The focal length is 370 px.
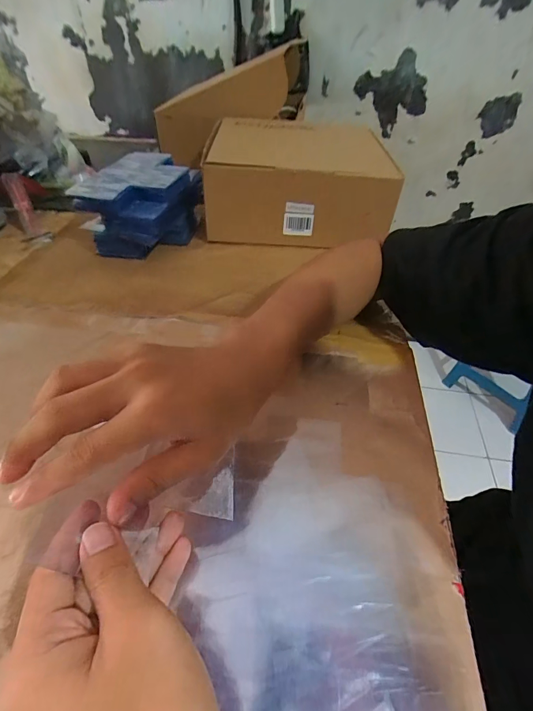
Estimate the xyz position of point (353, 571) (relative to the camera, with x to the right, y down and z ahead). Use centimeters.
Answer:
(5.3, 13.2, 22.5)

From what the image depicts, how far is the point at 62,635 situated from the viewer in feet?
0.497

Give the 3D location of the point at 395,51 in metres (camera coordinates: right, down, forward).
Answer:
(0.427, -1.006, 1.217)

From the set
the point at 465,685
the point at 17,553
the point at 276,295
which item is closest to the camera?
the point at 465,685

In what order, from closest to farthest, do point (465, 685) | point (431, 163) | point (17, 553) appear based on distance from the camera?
point (465, 685)
point (17, 553)
point (431, 163)

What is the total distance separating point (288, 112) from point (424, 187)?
2.978ft

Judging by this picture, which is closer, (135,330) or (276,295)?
(276,295)

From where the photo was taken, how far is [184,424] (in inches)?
8.00

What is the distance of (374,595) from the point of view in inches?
8.49

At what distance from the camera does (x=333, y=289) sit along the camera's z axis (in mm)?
331

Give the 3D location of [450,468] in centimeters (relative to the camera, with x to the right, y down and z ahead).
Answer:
(69.8, 43.1, 139.5)

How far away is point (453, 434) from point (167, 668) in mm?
1545

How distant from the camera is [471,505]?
0.485 meters

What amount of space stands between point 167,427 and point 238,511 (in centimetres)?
9.6

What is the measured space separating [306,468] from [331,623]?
9.8 centimetres

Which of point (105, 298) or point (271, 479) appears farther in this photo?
point (105, 298)

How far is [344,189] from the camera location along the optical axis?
481 millimetres

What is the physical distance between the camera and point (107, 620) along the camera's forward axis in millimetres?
151

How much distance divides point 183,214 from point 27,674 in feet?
1.730

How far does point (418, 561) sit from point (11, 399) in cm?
34.9

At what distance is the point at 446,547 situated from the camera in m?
0.244

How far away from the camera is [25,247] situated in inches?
21.49

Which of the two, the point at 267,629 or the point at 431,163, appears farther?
the point at 431,163
